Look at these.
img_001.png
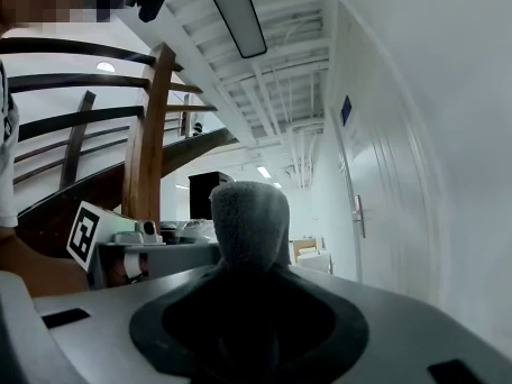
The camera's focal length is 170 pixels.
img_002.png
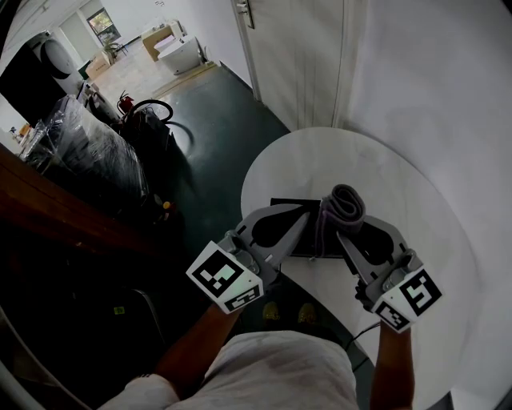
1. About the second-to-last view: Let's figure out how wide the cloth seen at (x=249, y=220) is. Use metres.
About 0.044 m
